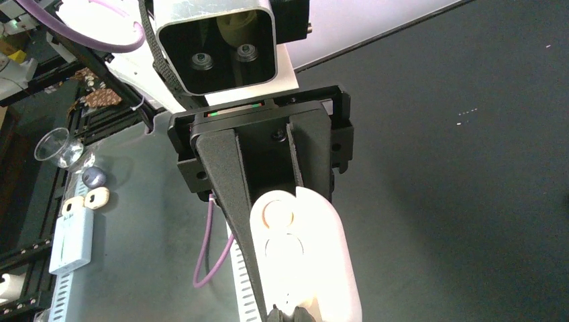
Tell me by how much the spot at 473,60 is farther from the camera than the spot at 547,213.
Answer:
15.9 cm
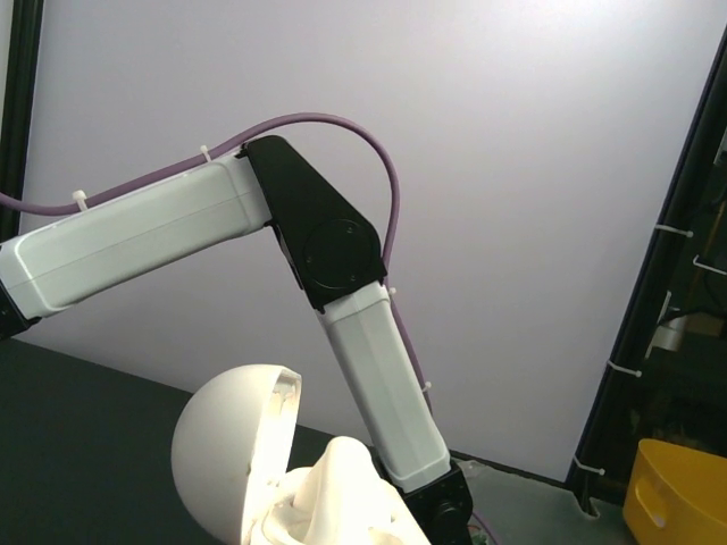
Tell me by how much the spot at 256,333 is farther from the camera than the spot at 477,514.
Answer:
13.3 cm
